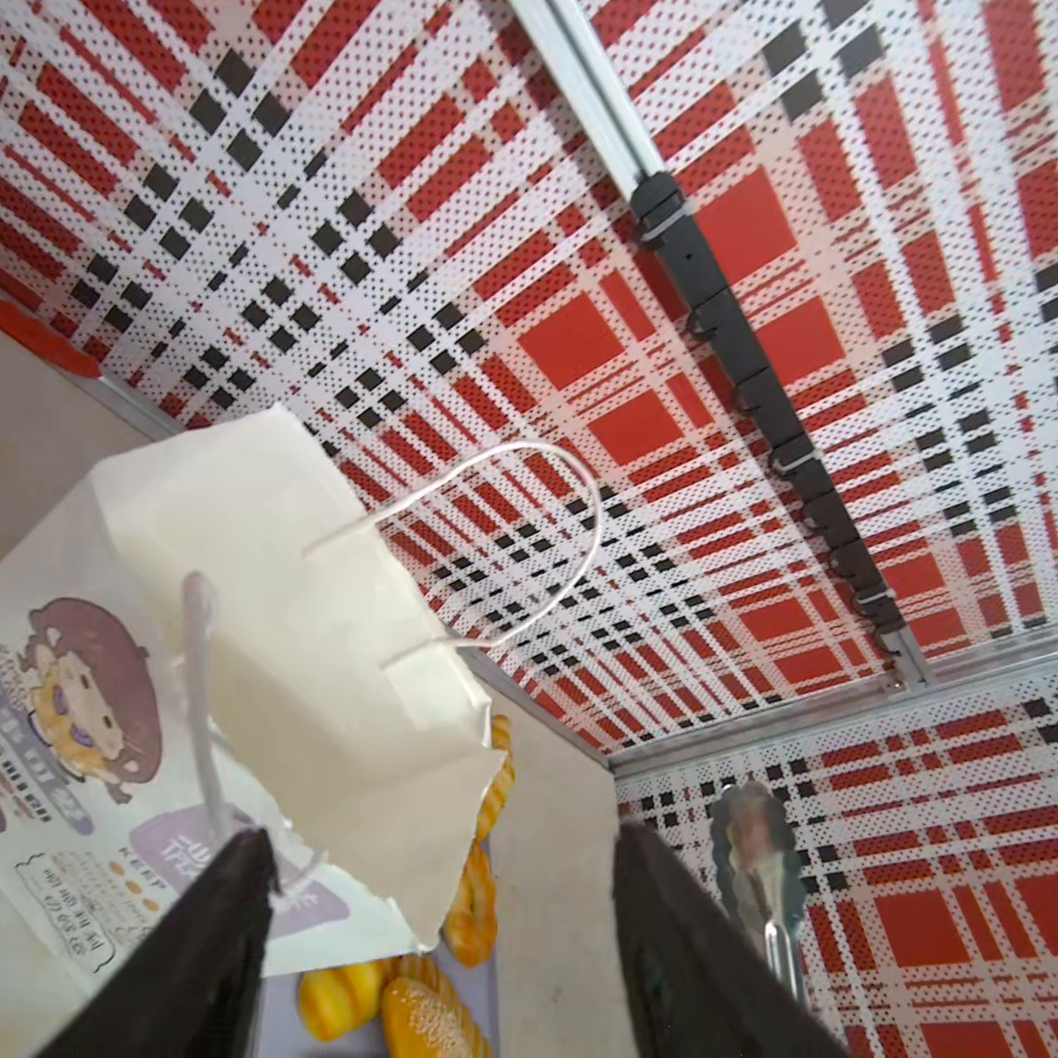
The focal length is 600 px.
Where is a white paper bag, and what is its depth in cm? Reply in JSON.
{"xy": [28, 718], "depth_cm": 25.8}
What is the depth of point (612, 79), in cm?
36.3
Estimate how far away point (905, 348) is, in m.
0.50
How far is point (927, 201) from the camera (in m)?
0.42
